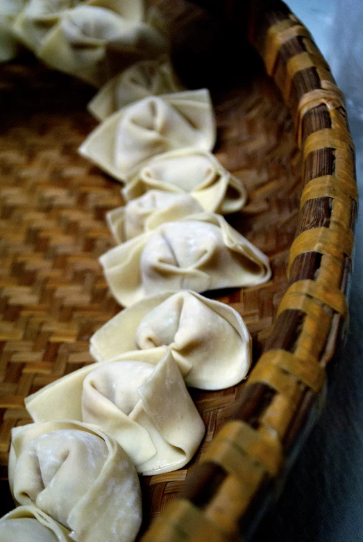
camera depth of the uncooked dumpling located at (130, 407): 0.31 m
